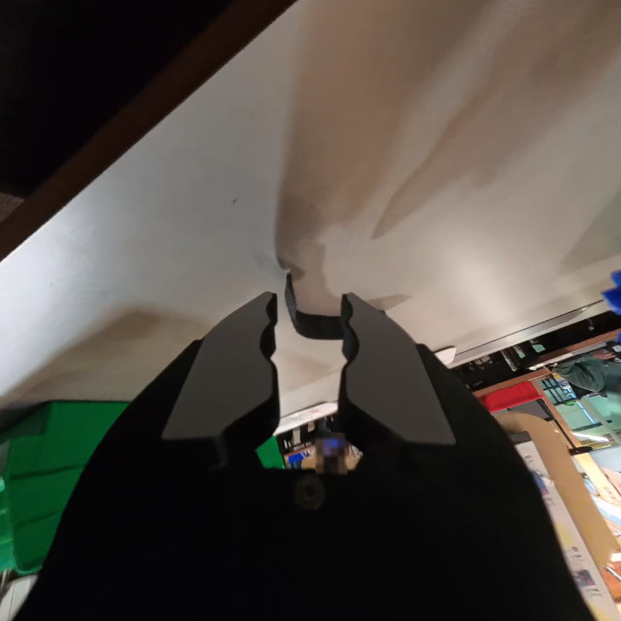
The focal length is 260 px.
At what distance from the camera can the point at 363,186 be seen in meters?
0.113

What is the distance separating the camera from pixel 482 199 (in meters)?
0.142

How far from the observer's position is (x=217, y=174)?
0.091 metres

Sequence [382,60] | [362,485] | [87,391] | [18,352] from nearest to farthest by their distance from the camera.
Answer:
[362,485] → [382,60] → [18,352] → [87,391]

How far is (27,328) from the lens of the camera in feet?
0.426

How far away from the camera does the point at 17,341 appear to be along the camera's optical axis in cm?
13.5

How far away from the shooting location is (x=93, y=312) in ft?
0.436

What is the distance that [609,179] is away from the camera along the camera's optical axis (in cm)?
15.9

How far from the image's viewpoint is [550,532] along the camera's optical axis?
0.049 m

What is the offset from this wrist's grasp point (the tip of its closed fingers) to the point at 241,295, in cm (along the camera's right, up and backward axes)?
(-4.1, 0.2, -1.1)

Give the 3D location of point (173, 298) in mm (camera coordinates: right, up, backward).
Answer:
(-74, 6, -141)

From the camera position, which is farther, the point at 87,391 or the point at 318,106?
the point at 87,391

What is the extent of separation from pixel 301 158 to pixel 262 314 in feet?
0.201

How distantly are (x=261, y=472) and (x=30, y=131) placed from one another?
12.8 cm

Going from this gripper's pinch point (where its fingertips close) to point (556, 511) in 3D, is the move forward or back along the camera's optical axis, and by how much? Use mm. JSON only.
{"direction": "forward", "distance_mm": 214}

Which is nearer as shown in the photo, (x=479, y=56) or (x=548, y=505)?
(x=479, y=56)

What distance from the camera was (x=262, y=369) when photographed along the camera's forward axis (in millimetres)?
83

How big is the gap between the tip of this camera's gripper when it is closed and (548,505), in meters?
0.481

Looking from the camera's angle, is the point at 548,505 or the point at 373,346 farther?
the point at 548,505

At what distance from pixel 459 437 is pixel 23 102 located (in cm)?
15.9

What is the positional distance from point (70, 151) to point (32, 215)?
26mm

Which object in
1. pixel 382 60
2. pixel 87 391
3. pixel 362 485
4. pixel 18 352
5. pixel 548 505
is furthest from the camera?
pixel 548 505

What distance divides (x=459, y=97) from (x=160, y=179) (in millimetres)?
108

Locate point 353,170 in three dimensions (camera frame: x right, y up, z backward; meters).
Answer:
(0.017, 0.056, -0.105)

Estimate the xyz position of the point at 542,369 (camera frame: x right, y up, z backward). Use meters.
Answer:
(1.280, -0.327, -1.437)

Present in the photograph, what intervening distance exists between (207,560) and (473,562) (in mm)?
43

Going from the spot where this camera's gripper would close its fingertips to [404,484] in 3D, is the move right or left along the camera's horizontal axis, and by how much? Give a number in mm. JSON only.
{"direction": "right", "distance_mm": 19}
